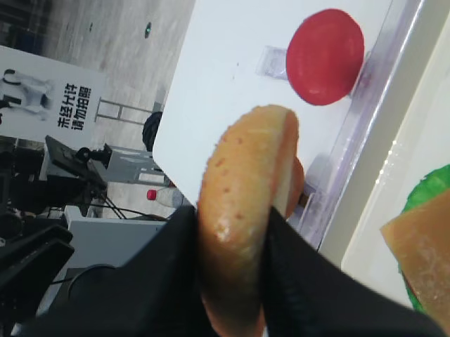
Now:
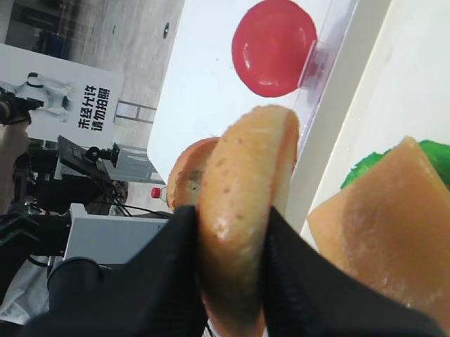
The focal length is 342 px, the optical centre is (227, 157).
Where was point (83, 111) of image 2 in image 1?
[63, 110]
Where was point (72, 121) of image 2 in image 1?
[52, 119]
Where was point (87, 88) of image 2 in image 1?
[67, 87]
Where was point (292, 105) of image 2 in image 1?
[332, 113]
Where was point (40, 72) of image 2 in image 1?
[17, 69]
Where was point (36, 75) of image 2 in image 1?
[14, 72]
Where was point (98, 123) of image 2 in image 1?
[78, 122]
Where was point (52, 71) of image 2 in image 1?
[30, 69]
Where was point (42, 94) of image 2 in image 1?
[20, 92]
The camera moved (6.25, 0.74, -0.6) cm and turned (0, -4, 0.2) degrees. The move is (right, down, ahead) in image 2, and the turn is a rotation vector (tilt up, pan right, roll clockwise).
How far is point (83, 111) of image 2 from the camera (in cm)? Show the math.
Match in image 1: (63, 110)
Lens distortion: small
Without the rotation = (63, 110) rotated by (0, 4, -0.2) degrees = (91, 112)
Disparity in x = 91 - 83 = 8 px, too small to triangulate
Estimated depth ~ 258.0 cm
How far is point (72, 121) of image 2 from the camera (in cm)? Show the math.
Match in image 1: (52, 119)
Lens distortion: small
Without the rotation = (52, 119) rotated by (0, 4, -0.2) degrees = (81, 121)
Disparity in x = 81 - 72 = 9 px, too small to triangulate
Estimated depth ~ 257.2 cm
